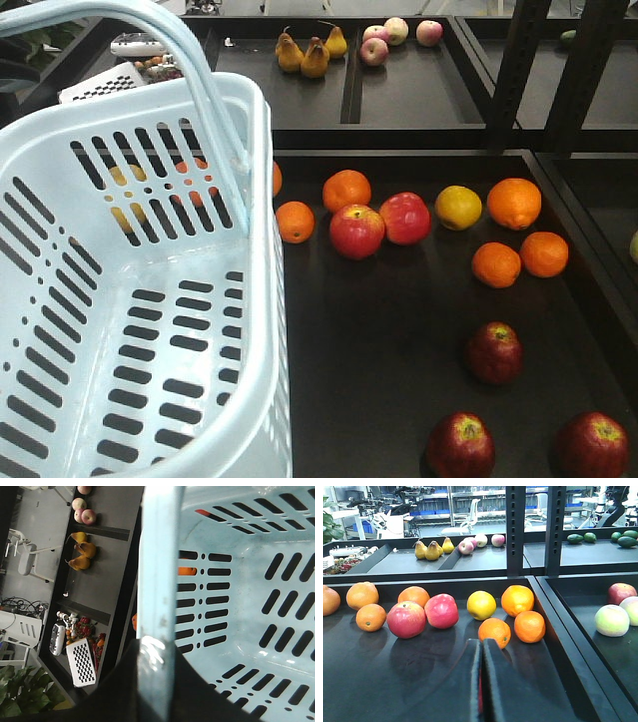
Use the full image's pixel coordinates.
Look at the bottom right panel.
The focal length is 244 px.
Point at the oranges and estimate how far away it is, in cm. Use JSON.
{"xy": [495, 632], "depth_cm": 53.0}
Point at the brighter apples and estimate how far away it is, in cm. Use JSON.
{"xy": [406, 619], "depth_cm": 58.9}
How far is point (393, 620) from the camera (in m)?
0.588
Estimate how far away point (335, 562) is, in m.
1.247
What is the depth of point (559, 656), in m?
0.475
